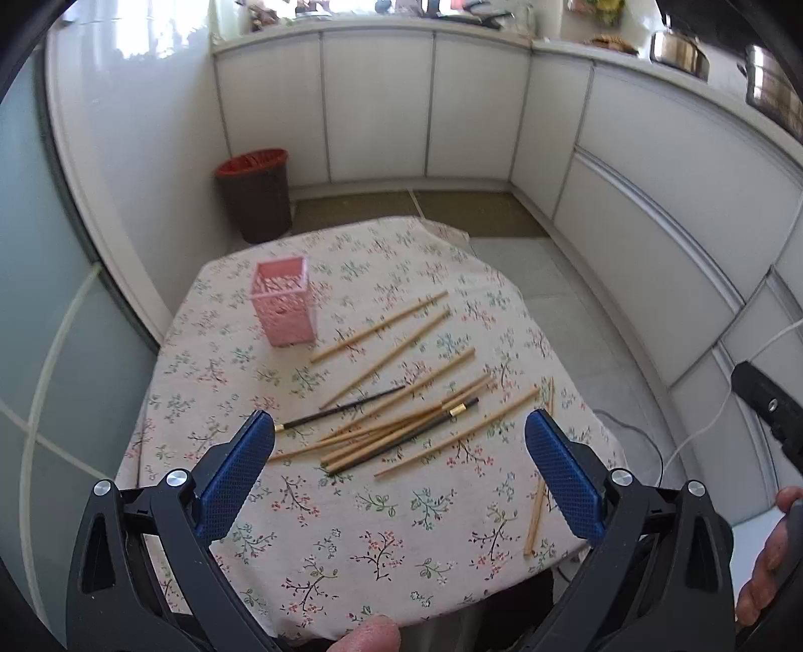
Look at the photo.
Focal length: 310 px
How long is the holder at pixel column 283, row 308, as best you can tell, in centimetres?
13 cm
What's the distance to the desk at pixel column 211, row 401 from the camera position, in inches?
15 in
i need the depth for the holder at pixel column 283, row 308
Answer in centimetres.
41 cm
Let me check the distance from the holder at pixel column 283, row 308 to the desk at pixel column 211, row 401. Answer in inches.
7 in
